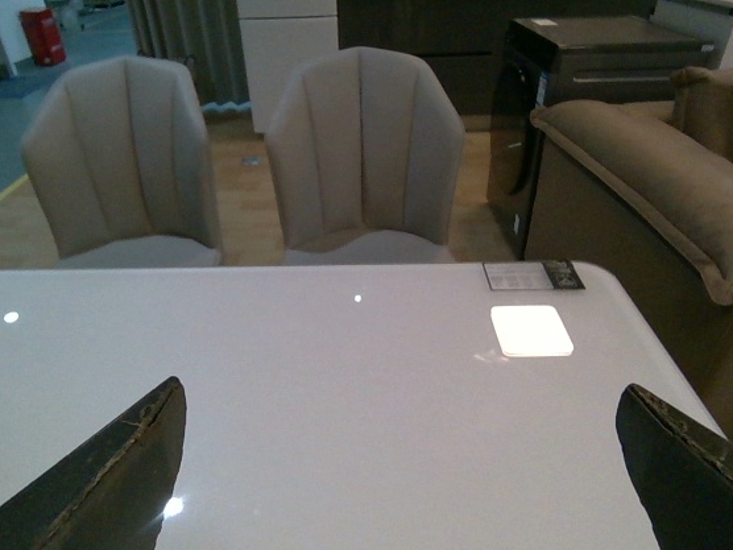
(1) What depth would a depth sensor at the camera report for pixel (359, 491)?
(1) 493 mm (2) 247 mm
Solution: (1) 493 mm
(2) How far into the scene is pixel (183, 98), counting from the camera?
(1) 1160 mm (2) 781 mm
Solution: (1) 1160 mm
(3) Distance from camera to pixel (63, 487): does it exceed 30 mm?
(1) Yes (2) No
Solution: (1) Yes
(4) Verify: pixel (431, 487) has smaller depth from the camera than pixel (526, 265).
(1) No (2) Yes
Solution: (2) Yes
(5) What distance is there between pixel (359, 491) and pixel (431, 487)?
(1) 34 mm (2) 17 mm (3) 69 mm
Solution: (3) 69 mm
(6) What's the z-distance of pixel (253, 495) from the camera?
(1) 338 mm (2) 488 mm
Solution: (2) 488 mm
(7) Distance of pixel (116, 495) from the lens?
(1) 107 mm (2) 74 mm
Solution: (2) 74 mm
